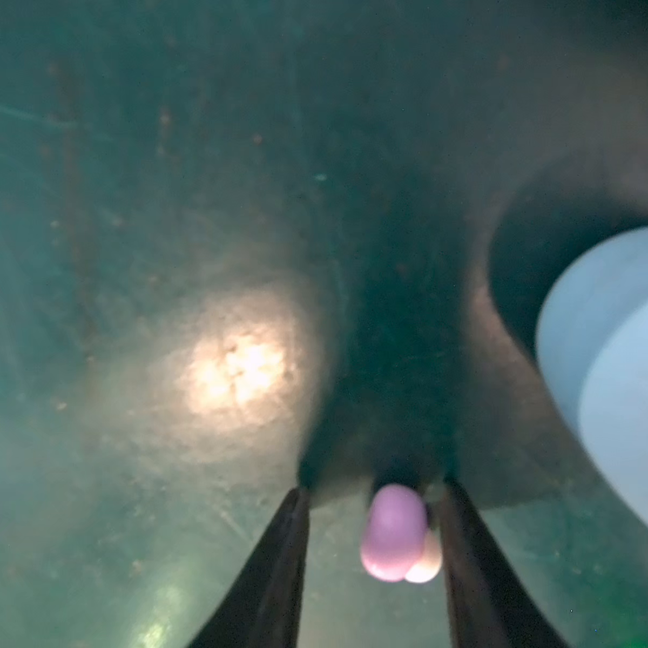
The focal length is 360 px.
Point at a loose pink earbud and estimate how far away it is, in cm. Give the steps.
Pixel: (392, 530)
Endpoints: (366, 526), (426, 540)
Size in the image = sqrt((426 - 366)**2 + (540 - 526)**2) = 62 px
Real size ~ 1.5 cm
Depth = focal length * real size / size in the image = 360 * 1.5 / 62 = 8.7 cm
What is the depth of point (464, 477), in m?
0.094
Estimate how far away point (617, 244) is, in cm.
6.4
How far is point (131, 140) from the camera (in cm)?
6.7
